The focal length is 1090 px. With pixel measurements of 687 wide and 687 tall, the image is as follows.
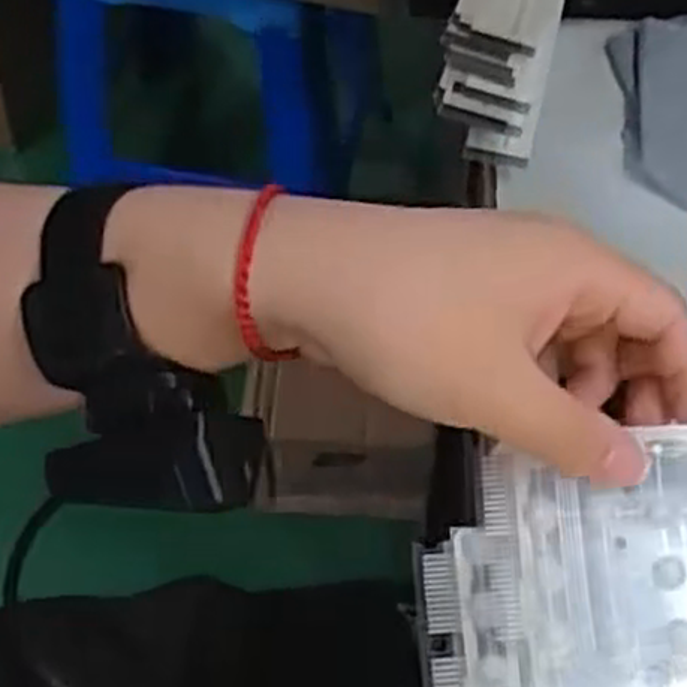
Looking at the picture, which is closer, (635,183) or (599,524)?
(599,524)

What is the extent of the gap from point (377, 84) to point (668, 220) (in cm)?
74.5

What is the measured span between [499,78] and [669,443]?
0.151 m

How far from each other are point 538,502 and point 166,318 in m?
0.130

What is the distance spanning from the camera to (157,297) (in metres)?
0.343

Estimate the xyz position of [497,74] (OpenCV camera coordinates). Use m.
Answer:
(0.058, -0.102, 0.404)

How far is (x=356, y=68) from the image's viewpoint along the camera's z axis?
3.714ft

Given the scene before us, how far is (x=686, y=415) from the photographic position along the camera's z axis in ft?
1.159

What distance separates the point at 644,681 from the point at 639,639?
12mm

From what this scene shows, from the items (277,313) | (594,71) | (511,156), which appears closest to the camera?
(277,313)

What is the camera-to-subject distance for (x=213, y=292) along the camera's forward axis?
1.103 ft

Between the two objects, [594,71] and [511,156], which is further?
[594,71]

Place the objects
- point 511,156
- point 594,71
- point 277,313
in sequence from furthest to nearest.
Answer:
point 594,71
point 511,156
point 277,313

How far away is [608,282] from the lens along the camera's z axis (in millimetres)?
329

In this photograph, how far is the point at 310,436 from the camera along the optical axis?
109.1 centimetres

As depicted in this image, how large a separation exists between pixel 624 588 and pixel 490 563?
0.137 feet

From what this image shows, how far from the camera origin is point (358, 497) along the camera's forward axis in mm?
1230

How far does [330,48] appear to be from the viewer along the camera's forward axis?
1.120 meters

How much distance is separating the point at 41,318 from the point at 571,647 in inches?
7.43

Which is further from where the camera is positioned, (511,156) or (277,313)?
(511,156)

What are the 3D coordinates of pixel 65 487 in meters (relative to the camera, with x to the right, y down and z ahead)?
(-0.094, 0.048, 0.387)

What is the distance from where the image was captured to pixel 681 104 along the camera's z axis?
459 millimetres

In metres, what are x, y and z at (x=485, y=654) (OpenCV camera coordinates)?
(0.042, 0.091, 0.333)
